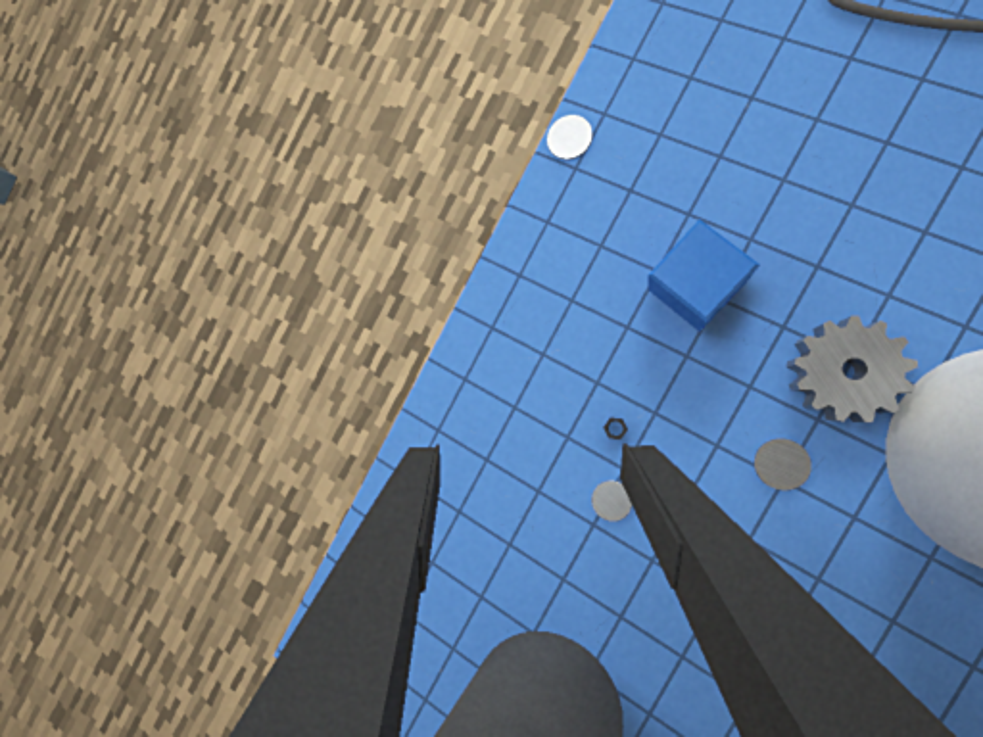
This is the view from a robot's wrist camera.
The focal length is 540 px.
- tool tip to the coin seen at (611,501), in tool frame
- right: 1.9 inches, down: 3.2 inches, forward: 4.4 inches
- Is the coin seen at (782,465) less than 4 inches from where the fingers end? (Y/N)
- N
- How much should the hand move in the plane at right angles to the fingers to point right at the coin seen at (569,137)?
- right: 1.3 inches, up: 3.1 inches
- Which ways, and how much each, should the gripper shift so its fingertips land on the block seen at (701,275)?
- right: 3.1 inches, up: 0.8 inches, forward: 4.5 inches
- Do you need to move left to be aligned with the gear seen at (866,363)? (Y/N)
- N
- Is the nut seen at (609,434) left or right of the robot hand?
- right
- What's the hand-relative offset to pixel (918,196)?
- right: 6.8 inches, up: 2.0 inches, forward: 5.2 inches
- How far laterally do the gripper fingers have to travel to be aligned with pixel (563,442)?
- right: 1.1 inches
